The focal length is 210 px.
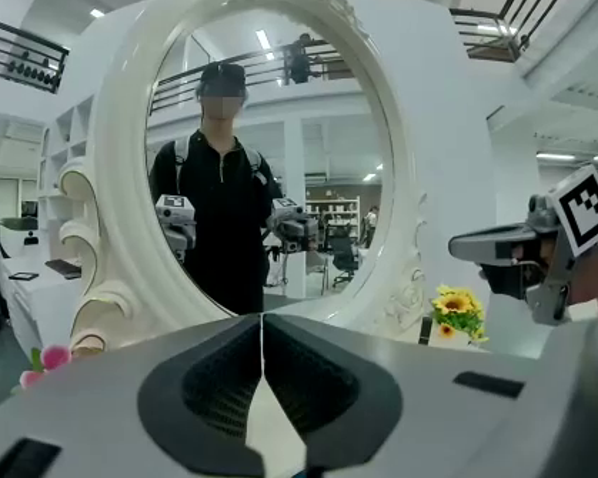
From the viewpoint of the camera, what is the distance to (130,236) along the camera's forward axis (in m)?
0.17

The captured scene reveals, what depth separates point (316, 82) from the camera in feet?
8.78

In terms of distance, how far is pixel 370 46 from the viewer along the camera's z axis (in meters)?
0.34

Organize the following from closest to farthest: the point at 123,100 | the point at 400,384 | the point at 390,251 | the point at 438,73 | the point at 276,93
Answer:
the point at 400,384
the point at 123,100
the point at 390,251
the point at 438,73
the point at 276,93

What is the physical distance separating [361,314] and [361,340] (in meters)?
0.33

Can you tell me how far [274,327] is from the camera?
10.0 cm

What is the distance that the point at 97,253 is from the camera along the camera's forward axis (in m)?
0.15

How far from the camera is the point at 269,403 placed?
257 millimetres

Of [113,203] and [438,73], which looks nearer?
[113,203]

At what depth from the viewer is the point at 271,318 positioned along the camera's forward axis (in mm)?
105

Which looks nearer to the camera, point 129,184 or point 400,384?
point 400,384

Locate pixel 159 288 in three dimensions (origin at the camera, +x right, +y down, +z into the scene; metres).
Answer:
(-0.137, 0.054, 0.186)

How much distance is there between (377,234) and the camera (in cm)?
45.2

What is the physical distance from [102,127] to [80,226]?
3.89 inches

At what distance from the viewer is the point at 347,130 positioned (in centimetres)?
285.4

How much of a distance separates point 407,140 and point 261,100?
3182 millimetres

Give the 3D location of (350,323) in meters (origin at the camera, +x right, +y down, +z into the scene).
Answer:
(0.092, 0.149, 0.377)

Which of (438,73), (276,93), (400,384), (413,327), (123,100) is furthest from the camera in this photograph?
(276,93)

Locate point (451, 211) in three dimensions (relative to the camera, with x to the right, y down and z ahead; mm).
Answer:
(497, -75, 642)

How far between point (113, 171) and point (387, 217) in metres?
0.46

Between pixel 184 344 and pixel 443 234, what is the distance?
2.495ft

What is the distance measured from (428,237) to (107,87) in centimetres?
78.7

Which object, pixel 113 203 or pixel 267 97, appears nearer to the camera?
pixel 113 203
